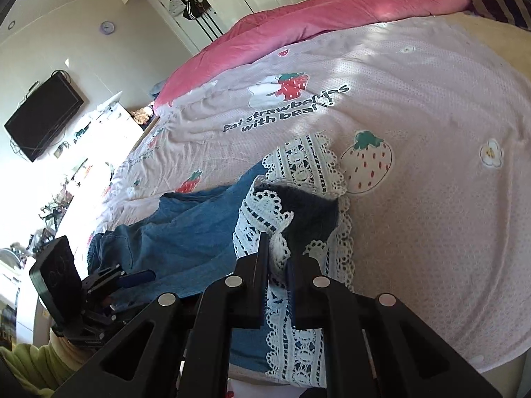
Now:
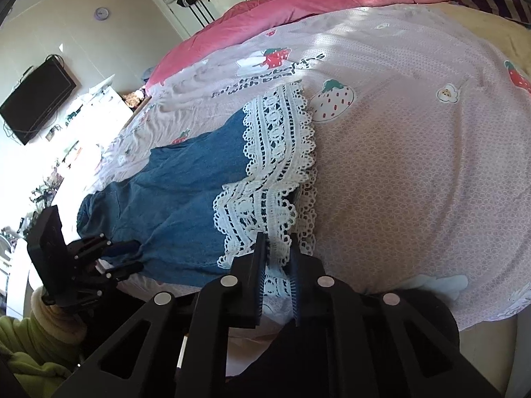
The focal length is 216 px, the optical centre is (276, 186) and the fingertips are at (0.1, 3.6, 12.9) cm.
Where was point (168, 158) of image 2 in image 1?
[181, 214]
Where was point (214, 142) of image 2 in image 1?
[233, 204]
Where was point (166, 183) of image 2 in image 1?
[181, 242]
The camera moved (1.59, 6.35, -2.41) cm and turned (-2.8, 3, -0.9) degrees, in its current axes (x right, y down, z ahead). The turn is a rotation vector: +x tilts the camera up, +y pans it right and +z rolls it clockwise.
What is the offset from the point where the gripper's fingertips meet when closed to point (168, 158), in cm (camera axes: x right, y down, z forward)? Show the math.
Same point in image 1: (181, 214)
Lens distortion: too large to triangulate
Depth ≈ 29.1 cm
Right of the camera ≈ -16.1 cm
Down from the camera ≈ -4.2 cm
From the fingertips = (right, down, depth) - fingertips = (-16.1, -4.2, 29.1) - (0.1, 3.6, 12.9) = (-16.2, -7.8, 16.2) cm
If I closed now, would that point be between the fingertips? no
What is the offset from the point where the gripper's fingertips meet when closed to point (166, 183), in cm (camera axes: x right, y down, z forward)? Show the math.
Same point in image 1: (181, 242)
Lens distortion: too large to triangulate
Depth ≈ 26.5 cm
Right of the camera ≈ -15.0 cm
Down from the camera ≈ -0.4 cm
From the fingertips = (right, down, depth) - fingertips = (-15.0, -0.4, 26.5) - (0.1, 3.6, 12.9) = (-15.1, -4.0, 13.6) cm
If I closed now, would that point be between the fingertips? no
